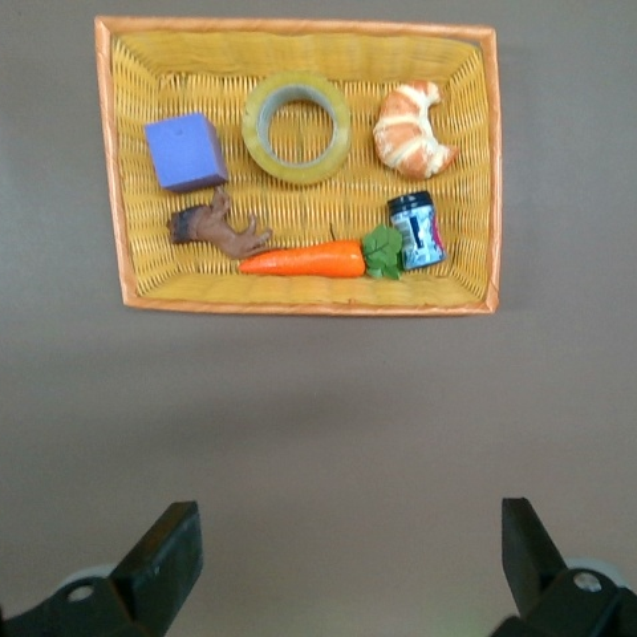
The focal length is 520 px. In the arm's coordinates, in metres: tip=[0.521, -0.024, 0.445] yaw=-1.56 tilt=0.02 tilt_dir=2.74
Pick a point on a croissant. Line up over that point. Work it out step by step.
Croissant: at (408, 146)
Where the gripper would land: (376, 322)
Gap right in the image ≈ 0.038 m
Gap up in the image ≈ 0.191 m
Image right, in the arm's axes = (cos(yaw), sin(yaw)) = (cos(-1.56), sin(-1.56)) = (0.011, -1.000)
Image up, in the arm's axes = (-sin(yaw), cos(yaw)) = (1.000, 0.011)
Move = gap right · image right + gap up · image up = 0.038 · (0.011, -1.000) + 0.191 · (1.000, 0.011) = (0.191, -0.036) m
Target = tip + move = (0.521, -0.024) + (0.191, -0.036) = (0.712, -0.060) m
Distance to move = √(0.191² + (-0.036)²) = 0.194 m
Lined up before the move (within 0.02 m)? 0.194 ≥ 0.02, so no
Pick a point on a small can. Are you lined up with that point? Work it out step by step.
Small can: at (412, 211)
Where the gripper would land: (376, 322)
Gap right in the image ≈ 0.041 m
Gap up in the image ≈ 0.124 m
Image right, in the arm's axes = (cos(yaw), sin(yaw)) = (cos(-1.56), sin(-1.56)) = (0.011, -1.000)
Image up, in the arm's axes = (-sin(yaw), cos(yaw)) = (1.000, 0.011)
Move = gap right · image right + gap up · image up = 0.041 · (0.011, -1.000) + 0.124 · (1.000, 0.011) = (0.124, -0.040) m
Target = tip + move = (0.521, -0.024) + (0.124, -0.040) = (0.645, -0.064) m
Distance to move = √(0.124² + (-0.040)²) = 0.130 m
Lined up (within 0.02 m)? 0.130 ≥ 0.02, so no
